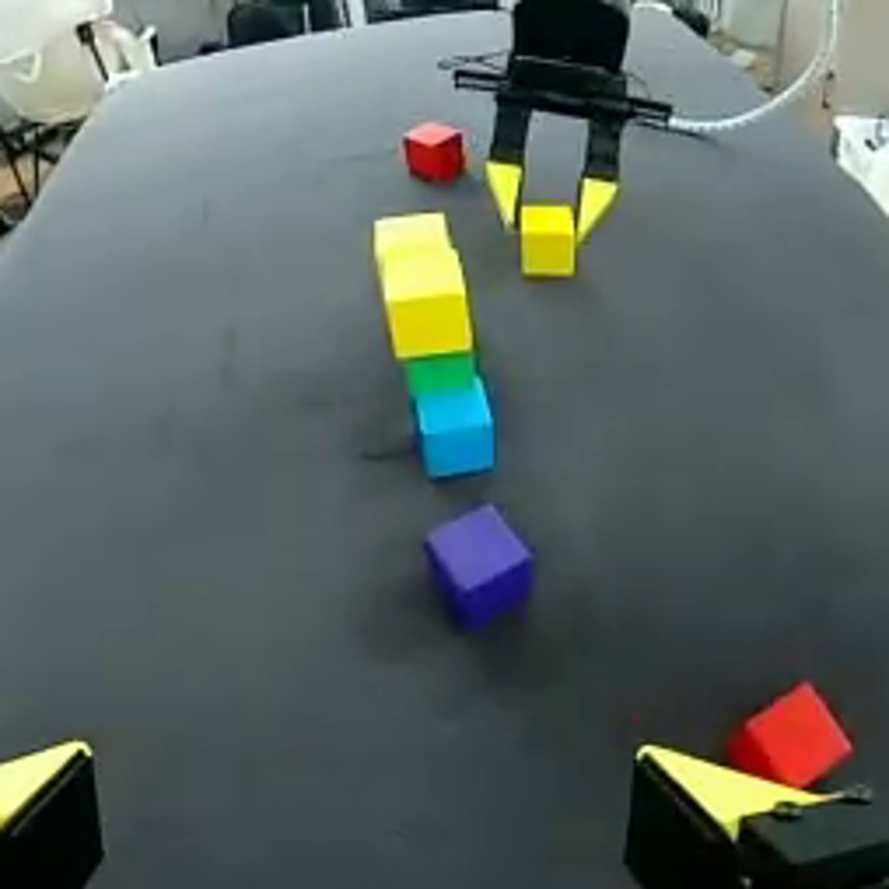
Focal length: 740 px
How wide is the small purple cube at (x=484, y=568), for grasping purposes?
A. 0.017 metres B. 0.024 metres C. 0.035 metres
C. 0.035 metres
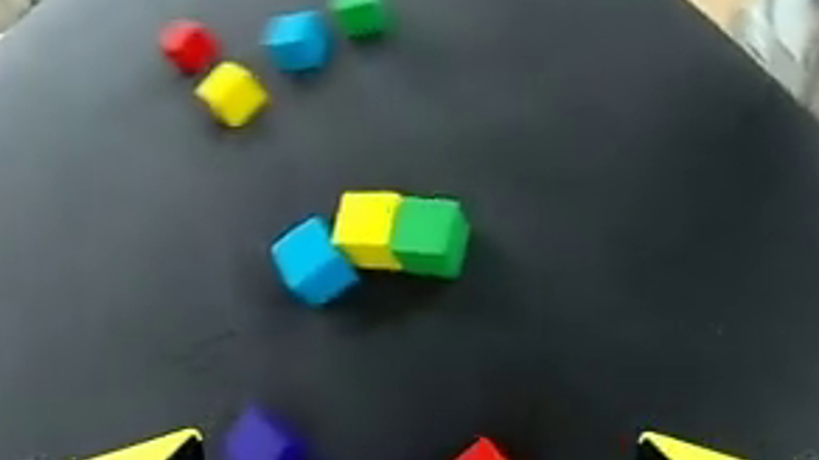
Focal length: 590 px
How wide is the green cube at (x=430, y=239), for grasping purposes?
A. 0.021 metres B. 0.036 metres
B. 0.036 metres
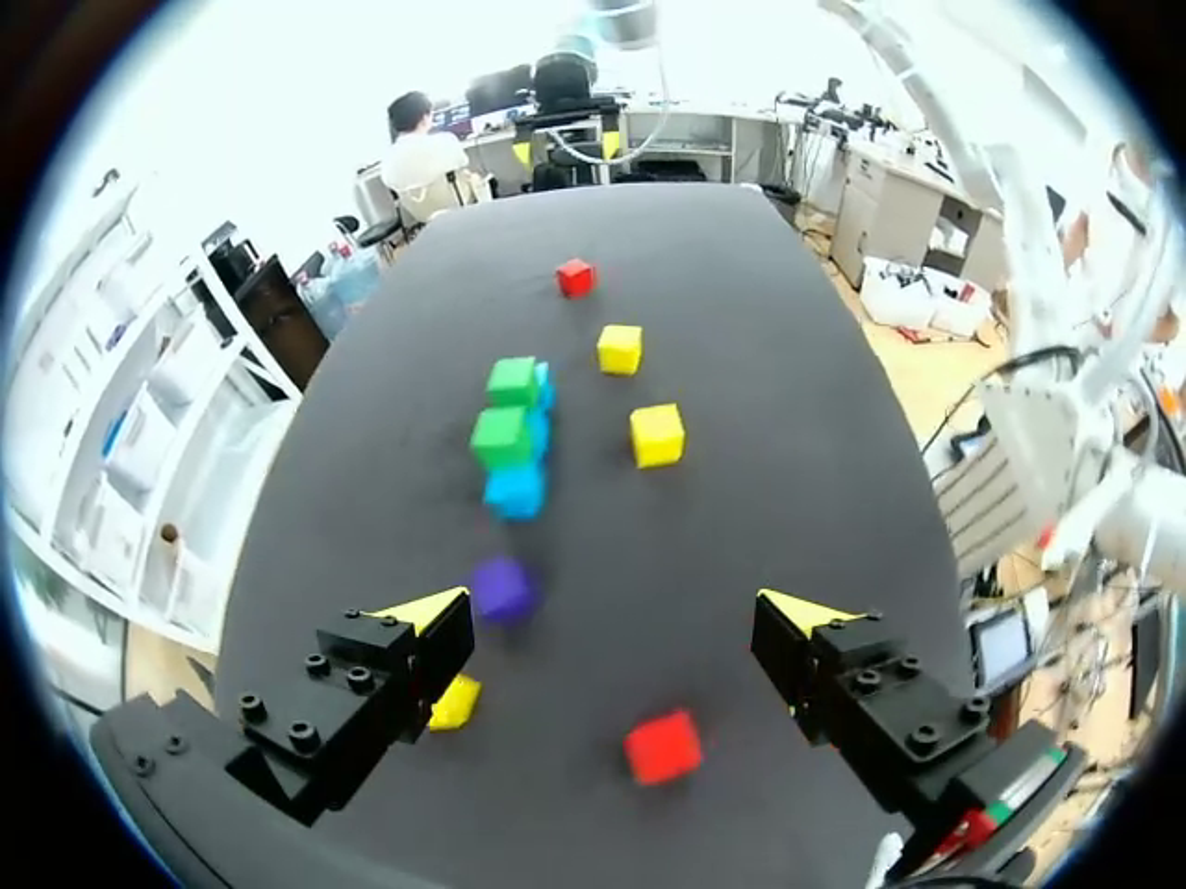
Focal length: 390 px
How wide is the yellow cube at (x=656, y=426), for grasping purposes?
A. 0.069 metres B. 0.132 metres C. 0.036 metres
C. 0.036 metres
